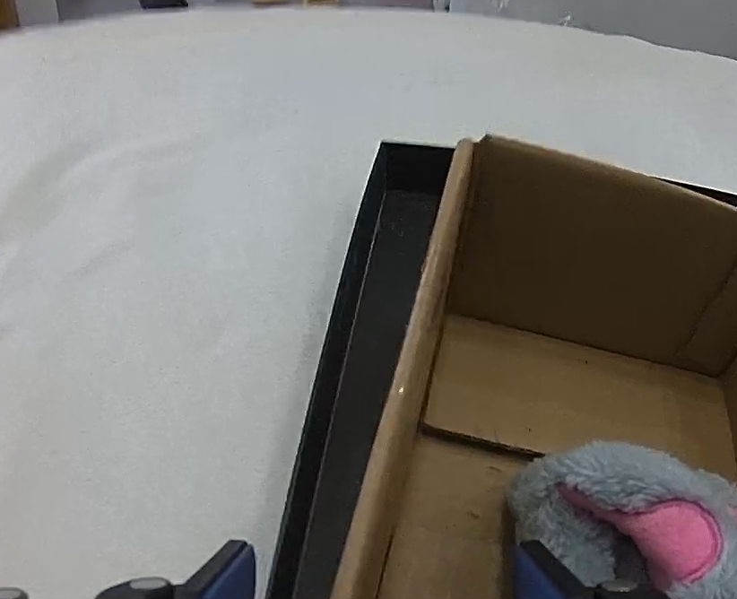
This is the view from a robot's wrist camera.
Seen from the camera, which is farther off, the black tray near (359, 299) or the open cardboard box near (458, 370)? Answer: The black tray
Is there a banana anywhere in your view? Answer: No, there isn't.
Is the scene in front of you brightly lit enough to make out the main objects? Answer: Yes, it's lit well enough.
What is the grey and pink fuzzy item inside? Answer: An open cardboard box
